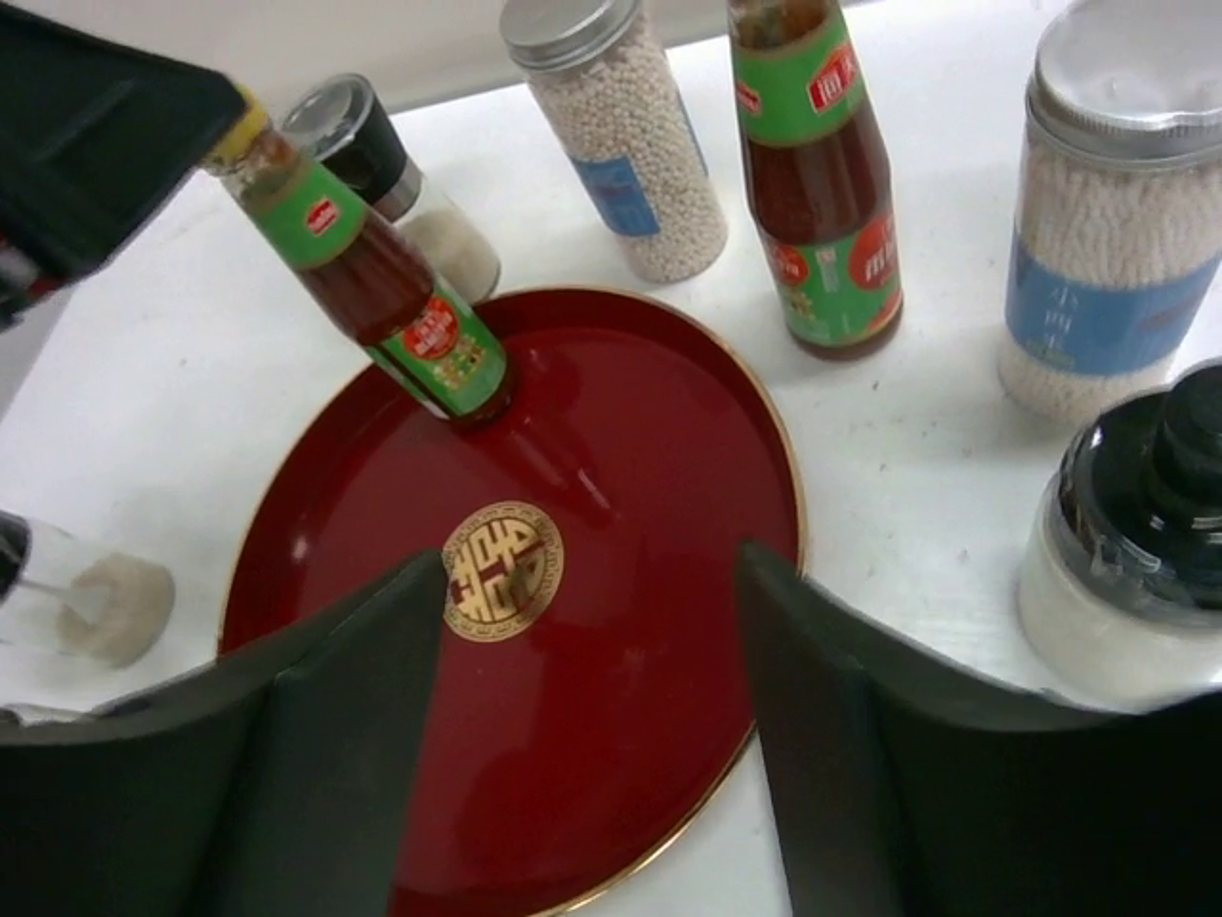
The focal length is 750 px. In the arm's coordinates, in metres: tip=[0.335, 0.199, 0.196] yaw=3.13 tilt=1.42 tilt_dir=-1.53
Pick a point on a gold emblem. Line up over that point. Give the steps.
Gold emblem: at (503, 558)
Going straight down, the gripper lands at: (775, 728)
Gap right in the image ~ -0.121 m
Gap up in the image ~ 0.090 m
Image right, in the arm's axes = (cos(yaw), sin(yaw)) = (cos(3.13), sin(3.13)) = (-1.000, 0.012)
Image up, in the arm's axes = (-sin(yaw), cos(yaw)) = (-0.012, -1.000)
Move = gap right * image right + gap up * image up = -0.121 * (-1.000, 0.012) + 0.090 * (-0.012, -1.000) = (0.120, -0.091) m
Goal = tip + move = (0.335, 0.199) + (0.120, -0.091) = (0.455, 0.108) m
Length of the move = sqrt(0.120**2 + (-0.091)**2) = 0.151 m
Lined up before moving (within 0.02 m)? 0.151 >= 0.02, so no
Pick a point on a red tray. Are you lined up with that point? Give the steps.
Red tray: at (592, 711)
Going straight down, the gripper lands at: (775, 728)
Gap right in the image ~ -0.075 m
Gap up in the image ~ 0.013 m
Image right, in the arm's axes = (cos(yaw), sin(yaw)) = (cos(3.13), sin(3.13)) = (-1.000, 0.012)
Image up, in the arm's axes = (-sin(yaw), cos(yaw)) = (-0.012, -1.000)
Move = gap right * image right + gap up * image up = -0.075 * (-1.000, 0.012) + 0.013 * (-0.012, -1.000) = (0.075, -0.014) m
Goal = tip + move = (0.335, 0.199) + (0.075, -0.014) = (0.410, 0.185) m
Length of the move = sqrt(0.075**2 + (-0.014)**2) = 0.076 m
Lined up (within 0.02 m)? 0.076 >= 0.02, so no
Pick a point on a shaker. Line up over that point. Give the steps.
Shaker: at (337, 123)
Going straight down, the gripper lands at: (775, 728)
Gap right in the image ~ -0.146 m
Gap up in the image ~ 0.263 m
Image right, in the arm's axes = (cos(yaw), sin(yaw)) = (cos(3.13), sin(3.13)) = (-1.000, 0.012)
Image up, in the arm's axes = (-sin(yaw), cos(yaw)) = (-0.012, -1.000)
Move = gap right * image right + gap up * image up = -0.146 * (-1.000, 0.012) + 0.263 * (-0.012, -1.000) = (0.143, -0.265) m
Goal = tip + move = (0.335, 0.199) + (0.143, -0.265) = (0.478, -0.066) m
Length of the move = sqrt(0.143**2 + (-0.265)**2) = 0.301 m
Lined up before moving (within 0.02 m)? 0.301 >= 0.02, so no
